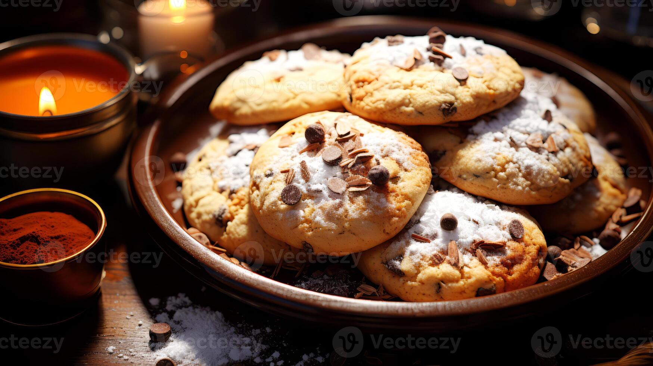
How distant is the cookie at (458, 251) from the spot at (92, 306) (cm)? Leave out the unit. 16.0
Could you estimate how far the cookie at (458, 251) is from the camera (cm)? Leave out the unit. 27.3
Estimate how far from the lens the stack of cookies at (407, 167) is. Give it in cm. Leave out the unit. 27.9
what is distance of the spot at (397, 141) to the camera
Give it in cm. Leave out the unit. 28.6
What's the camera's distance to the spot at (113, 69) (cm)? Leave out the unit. 33.5
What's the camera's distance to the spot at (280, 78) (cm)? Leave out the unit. 32.3
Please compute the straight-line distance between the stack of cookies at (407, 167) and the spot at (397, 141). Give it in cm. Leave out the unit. 1.4
